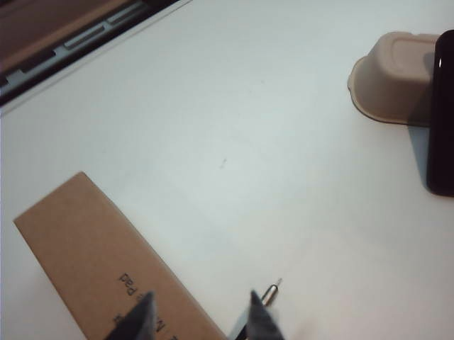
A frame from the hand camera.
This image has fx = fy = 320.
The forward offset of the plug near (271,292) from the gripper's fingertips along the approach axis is 13.5 centimeters.
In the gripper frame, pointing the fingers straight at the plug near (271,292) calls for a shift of 4.2 centimeters to the right and 15.5 centimeters down.
